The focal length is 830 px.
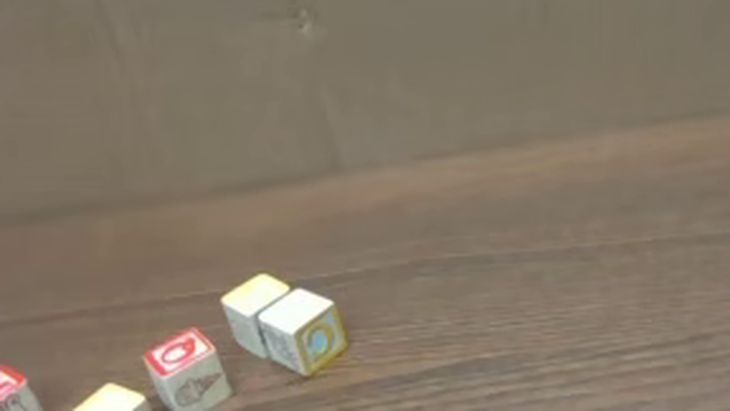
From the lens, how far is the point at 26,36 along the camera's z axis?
25.81 inches

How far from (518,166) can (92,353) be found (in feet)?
1.028

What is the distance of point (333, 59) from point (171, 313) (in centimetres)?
22.4

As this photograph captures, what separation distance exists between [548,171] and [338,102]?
0.171 metres

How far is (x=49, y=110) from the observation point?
0.683m

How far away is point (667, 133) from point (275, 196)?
30.0cm

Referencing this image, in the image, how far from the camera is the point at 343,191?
62.6 cm

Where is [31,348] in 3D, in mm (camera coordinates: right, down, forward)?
(-210, 91, 530)

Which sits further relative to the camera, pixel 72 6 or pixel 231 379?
pixel 72 6

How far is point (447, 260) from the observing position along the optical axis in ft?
1.646

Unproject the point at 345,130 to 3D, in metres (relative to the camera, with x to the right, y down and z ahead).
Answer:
(-0.014, -0.059, 0.645)

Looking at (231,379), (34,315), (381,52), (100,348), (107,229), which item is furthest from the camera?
(107,229)

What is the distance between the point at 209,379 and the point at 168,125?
0.300 meters

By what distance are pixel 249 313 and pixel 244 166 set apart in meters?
0.250

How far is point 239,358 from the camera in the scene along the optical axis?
0.461 metres

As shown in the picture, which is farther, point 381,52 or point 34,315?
point 381,52

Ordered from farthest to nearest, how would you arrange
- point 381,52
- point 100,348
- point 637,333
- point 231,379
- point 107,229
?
point 107,229 → point 381,52 → point 100,348 → point 231,379 → point 637,333

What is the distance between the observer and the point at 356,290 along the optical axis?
1.632ft

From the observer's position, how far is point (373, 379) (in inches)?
16.44

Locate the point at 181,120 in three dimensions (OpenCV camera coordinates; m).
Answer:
(-0.146, -0.068, 0.666)

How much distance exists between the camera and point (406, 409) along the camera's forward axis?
15.34 inches

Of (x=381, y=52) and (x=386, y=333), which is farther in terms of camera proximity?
(x=381, y=52)

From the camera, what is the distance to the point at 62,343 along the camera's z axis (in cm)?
52.4
